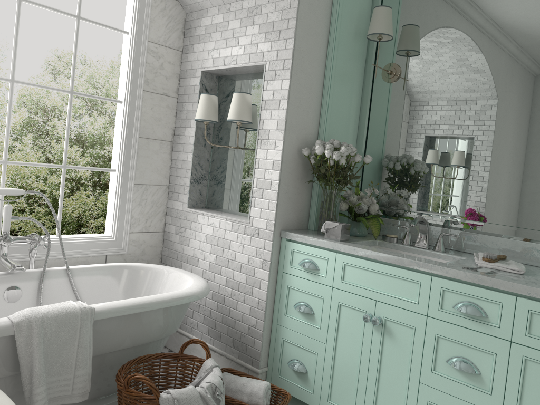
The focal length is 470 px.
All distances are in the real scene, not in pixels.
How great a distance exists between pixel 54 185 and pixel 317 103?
6.48 meters

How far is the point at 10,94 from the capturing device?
2.97 m

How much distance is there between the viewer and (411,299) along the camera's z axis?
250 cm

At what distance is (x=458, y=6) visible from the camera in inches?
123

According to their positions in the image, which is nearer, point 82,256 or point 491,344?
point 491,344

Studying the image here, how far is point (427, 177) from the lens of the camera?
3208 mm

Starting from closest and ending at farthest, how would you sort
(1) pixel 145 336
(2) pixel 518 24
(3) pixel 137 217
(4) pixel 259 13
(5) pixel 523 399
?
(5) pixel 523 399, (1) pixel 145 336, (2) pixel 518 24, (4) pixel 259 13, (3) pixel 137 217

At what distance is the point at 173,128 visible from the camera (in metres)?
3.86

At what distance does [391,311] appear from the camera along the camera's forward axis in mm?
2565

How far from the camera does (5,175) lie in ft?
9.83

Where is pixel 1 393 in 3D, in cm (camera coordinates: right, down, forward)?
(-103, 81, 179)

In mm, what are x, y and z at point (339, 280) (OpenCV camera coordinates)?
(416, 588, 2804)

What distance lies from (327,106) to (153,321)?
5.93ft

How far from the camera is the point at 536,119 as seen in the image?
9.11 ft

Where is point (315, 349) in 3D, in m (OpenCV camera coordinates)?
(0.28, 1.03, 2.90)

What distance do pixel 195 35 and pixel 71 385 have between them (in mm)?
2660

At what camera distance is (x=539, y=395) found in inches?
81.6

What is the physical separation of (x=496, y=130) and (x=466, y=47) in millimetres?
598

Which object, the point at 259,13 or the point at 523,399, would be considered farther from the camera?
the point at 259,13

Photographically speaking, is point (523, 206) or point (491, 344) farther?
point (523, 206)

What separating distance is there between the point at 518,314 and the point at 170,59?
3005mm

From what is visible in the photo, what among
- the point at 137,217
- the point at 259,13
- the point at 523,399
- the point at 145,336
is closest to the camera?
the point at 523,399

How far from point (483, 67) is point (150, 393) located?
279 centimetres
